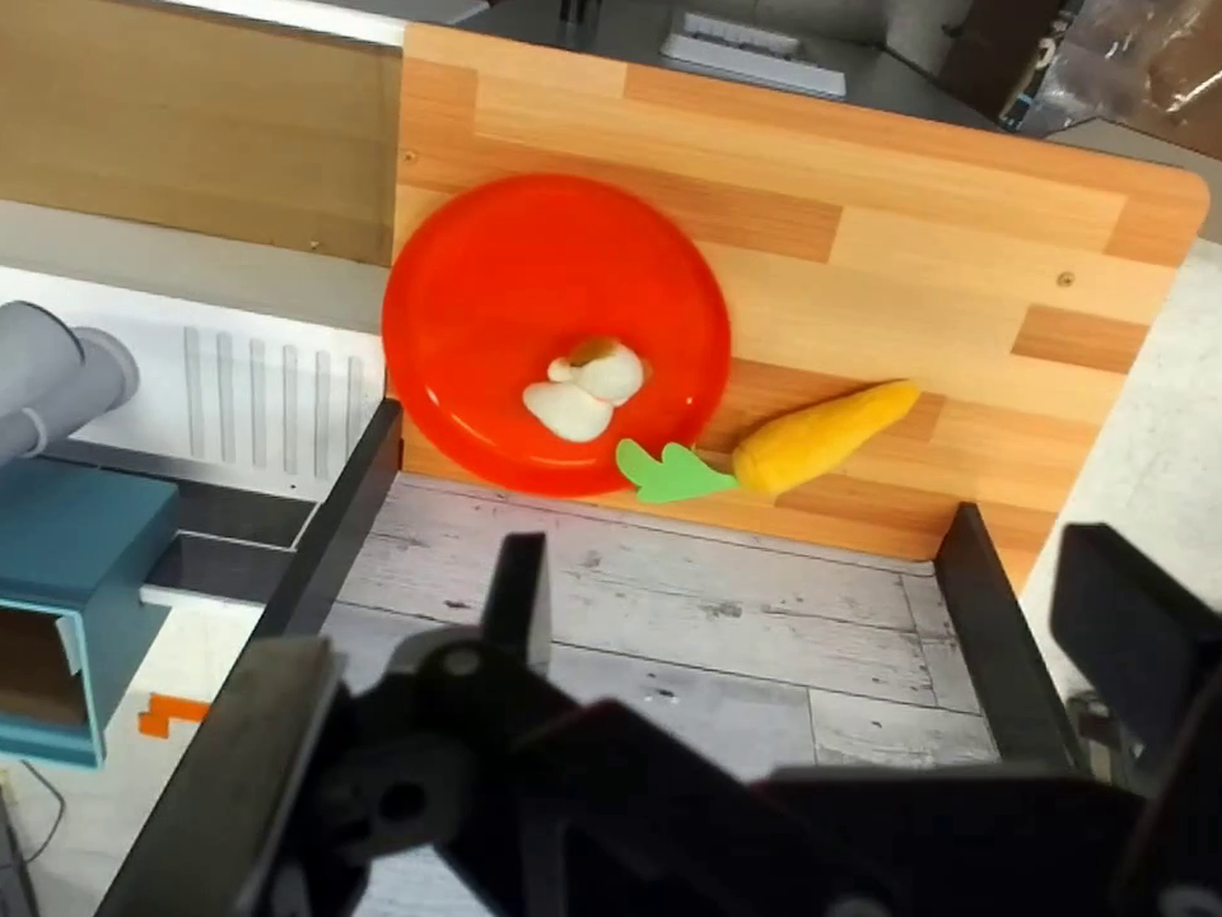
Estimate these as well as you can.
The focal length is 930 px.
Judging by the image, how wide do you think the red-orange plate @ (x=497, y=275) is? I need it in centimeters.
18.9
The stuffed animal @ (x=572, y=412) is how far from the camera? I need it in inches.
19.2
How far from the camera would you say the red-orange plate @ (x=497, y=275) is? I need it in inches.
19.2
